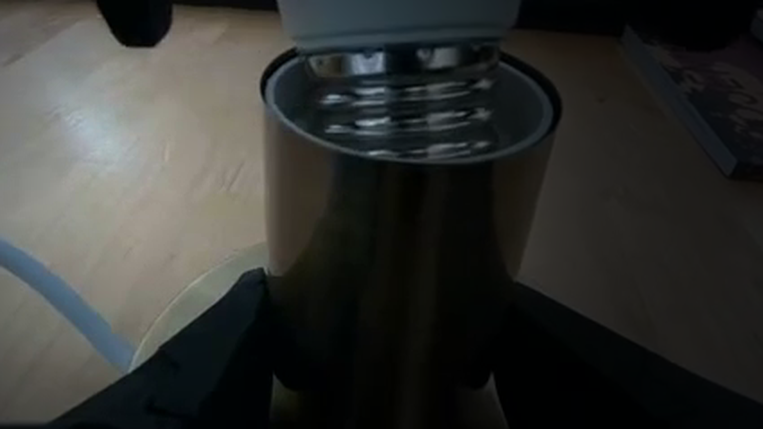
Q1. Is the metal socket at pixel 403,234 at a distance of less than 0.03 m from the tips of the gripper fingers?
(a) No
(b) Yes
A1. a

